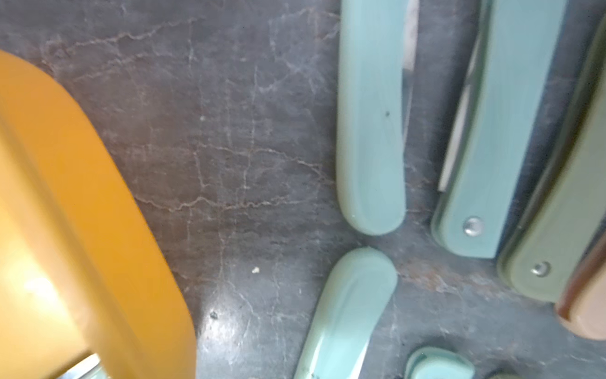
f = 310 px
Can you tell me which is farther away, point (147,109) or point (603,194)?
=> point (603,194)
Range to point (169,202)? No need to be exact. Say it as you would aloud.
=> eleven centimetres
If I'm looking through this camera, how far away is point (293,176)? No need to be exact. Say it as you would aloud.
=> twelve centimetres
